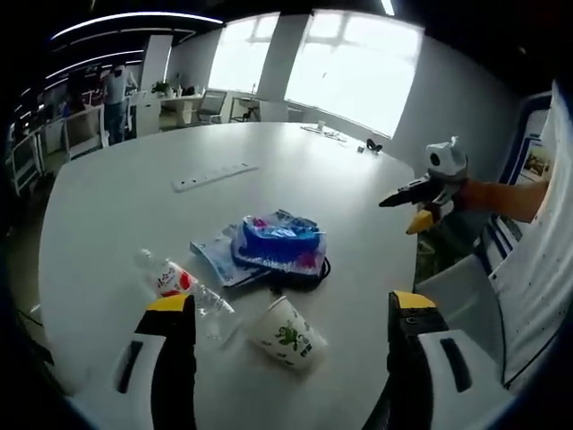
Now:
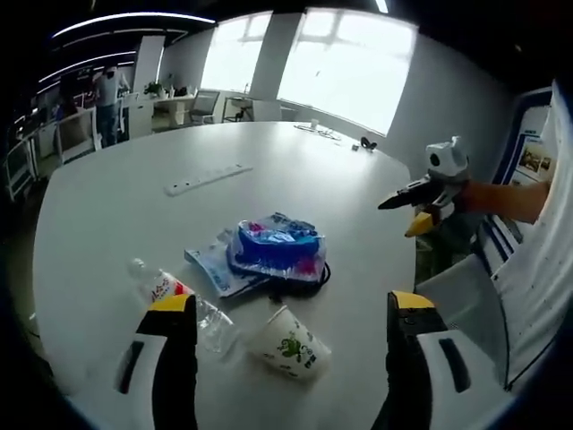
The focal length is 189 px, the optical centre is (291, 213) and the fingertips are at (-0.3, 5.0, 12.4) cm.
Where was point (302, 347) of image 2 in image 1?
[298, 336]
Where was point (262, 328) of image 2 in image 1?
[262, 315]
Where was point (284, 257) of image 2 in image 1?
[286, 251]
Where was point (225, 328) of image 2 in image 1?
[226, 315]
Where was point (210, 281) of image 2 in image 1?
[214, 272]
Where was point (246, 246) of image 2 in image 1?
[250, 240]
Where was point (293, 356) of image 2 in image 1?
[289, 344]
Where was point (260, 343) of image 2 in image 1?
[259, 331]
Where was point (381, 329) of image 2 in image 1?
[382, 327]
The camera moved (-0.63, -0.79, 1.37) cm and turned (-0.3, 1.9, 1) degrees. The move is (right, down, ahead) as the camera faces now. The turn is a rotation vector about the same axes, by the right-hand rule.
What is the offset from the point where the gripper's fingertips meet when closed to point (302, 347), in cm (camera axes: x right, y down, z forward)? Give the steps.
Match in image 1: (298, 336)
Lens distortion: too large to triangulate
Estimated depth ≈ 16.1 cm
Right of the camera ≈ 1.1 cm
Down from the camera ≈ 14.0 cm
From the fingertips = (right, down, depth) - fingertips = (1.1, 14.0, 16.1) - (-0.3, 5.0, 12.4) = (1.4, 9.0, 3.7) cm
Would closing now pinch that exact spot? no
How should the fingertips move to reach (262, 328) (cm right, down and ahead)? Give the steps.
Match in image 1: (262, 315)
Lens distortion: too large to triangulate
Estimated depth ≈ 16.7 cm
Right of the camera ≈ -3.0 cm
Down from the camera ≈ 11.8 cm
From the fingertips = (right, down, depth) - fingertips = (-3.0, 11.8, 16.7) - (-0.3, 5.0, 12.4) = (-2.7, 6.8, 4.3) cm
Would closing now pinch that exact spot? no
